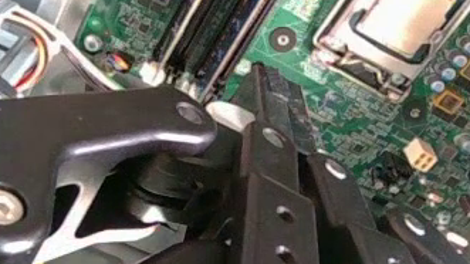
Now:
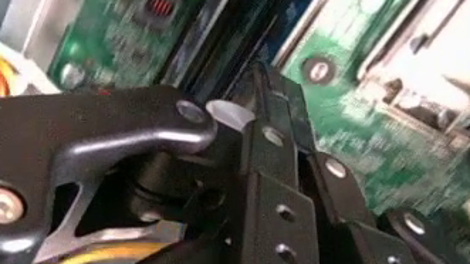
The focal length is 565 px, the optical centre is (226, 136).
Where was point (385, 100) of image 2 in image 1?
[334, 63]
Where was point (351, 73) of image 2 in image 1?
[308, 41]
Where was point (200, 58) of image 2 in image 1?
[190, 30]
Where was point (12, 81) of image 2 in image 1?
[49, 45]
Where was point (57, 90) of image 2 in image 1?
[82, 54]
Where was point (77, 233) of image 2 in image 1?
on the gripper
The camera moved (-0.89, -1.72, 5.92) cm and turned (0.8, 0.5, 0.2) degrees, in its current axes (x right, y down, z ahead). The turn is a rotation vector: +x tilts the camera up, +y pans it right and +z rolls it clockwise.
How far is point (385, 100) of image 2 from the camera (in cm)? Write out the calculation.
Same point in image 1: (334, 63)
Lens distortion: small
Corrected for the turn = (334, 63) rotated by (-0.8, -0.5, -0.2) degrees = (328, 71)
Disparity in x = 328 − 385 = -57 px
Pixels from centre = 328 − 226 = 102 px
Depth = (focal length × move right − pixels from centre × move ahead) ÷ disparity = (565 × (-0.89) − 102 × 5.92) ÷ (-57) = (-502.85 − 603.84) ÷ (-57) = -1106.69 ÷ (-57) = 19.4 cm
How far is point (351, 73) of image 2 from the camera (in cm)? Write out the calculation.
Same point in image 1: (308, 41)
Lens distortion: small
Corrected for the turn = (308, 41) rotated by (-0.8, -0.5, -0.2) degrees = (302, 49)
Disparity in x = 302 − 351 = -49 px
Pixels from centre = 302 − 226 = 76 px
Depth = (focal length × move right − pixels from centre × move ahead) ÷ disparity = (565 × (-0.89) − 76 × 5.92) ÷ (-49) = (-502.85 − 449.92) ÷ (-49) = -952.77 ÷ (-49) = 19.4 cm
